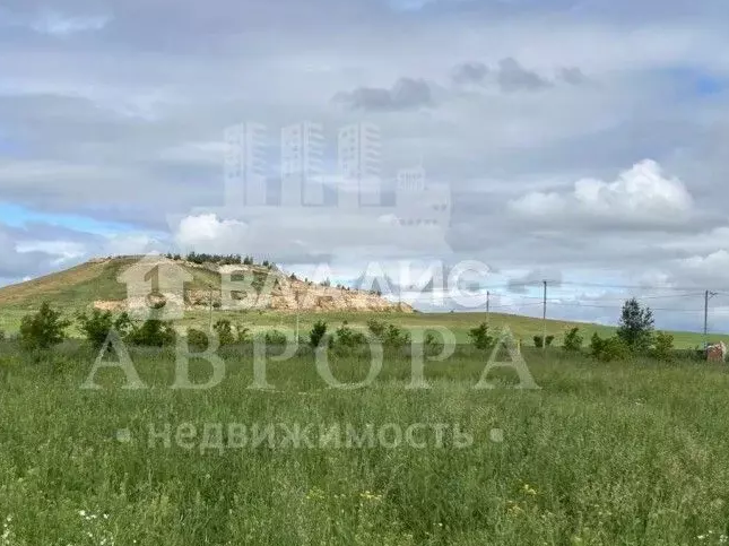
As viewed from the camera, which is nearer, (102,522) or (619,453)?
(102,522)

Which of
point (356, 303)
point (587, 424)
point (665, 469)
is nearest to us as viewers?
point (665, 469)

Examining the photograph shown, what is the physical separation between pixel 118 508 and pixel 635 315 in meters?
39.1

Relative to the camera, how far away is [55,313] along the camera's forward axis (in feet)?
75.3

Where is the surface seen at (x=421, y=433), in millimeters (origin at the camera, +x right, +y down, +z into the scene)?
(567, 1636, 8332)

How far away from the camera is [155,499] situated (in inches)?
210

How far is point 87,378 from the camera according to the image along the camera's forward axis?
12.8 m

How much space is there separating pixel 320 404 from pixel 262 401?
714 millimetres

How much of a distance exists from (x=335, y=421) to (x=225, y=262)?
167 feet

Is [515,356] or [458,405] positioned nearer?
[458,405]

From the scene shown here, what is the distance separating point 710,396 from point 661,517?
331 inches

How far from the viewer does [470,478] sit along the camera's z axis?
19.6 ft

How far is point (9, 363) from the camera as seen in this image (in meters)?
14.5

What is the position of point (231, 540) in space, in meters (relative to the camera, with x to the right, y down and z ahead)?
(-0.76, 1.54, 4.60)

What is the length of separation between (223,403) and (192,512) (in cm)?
423

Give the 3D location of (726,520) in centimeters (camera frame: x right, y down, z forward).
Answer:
(238, 164, 557)

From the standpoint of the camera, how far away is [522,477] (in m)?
6.52

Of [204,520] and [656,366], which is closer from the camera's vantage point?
[204,520]

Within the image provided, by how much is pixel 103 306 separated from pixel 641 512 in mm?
53195

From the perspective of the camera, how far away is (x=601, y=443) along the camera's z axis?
288 inches

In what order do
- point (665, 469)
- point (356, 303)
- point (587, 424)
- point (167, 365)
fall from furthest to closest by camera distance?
point (356, 303), point (167, 365), point (587, 424), point (665, 469)

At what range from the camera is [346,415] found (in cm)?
904

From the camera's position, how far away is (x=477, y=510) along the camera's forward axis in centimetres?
569
